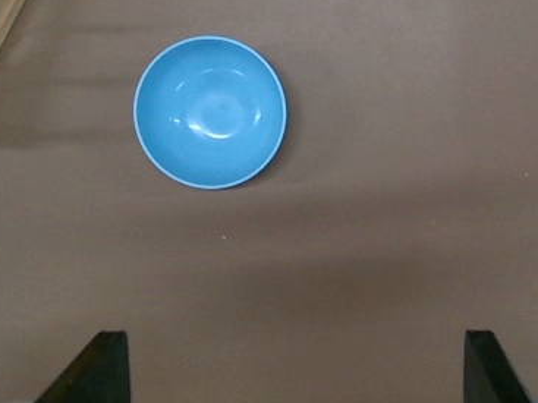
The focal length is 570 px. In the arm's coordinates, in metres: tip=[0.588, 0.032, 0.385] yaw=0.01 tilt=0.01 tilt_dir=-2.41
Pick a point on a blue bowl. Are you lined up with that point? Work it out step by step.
Blue bowl: pixel (211, 110)
Where the gripper would land: (328, 154)
Offset right in the image ≈ -0.109 m
Offset up in the image ≈ 0.045 m
Image right, in the arm's axes = (cos(yaw), sin(yaw)) = (cos(0.01), sin(0.01)) = (1.000, 0.010)
Image up, in the arm's axes = (-sin(yaw), cos(yaw)) = (-0.010, 1.000)
Move = offset right × image right + offset up × image up = -0.109 × (1.000, 0.010) + 0.045 × (-0.010, 1.000) = (-0.109, 0.044) m
Target = tip + move = (0.588, 0.032) + (-0.109, 0.044) = (0.479, 0.076) m
Length of the move = √((-0.109)² + 0.044²) = 0.118 m
Lined up (within 0.02 m)? 0.118 ≥ 0.02, so no
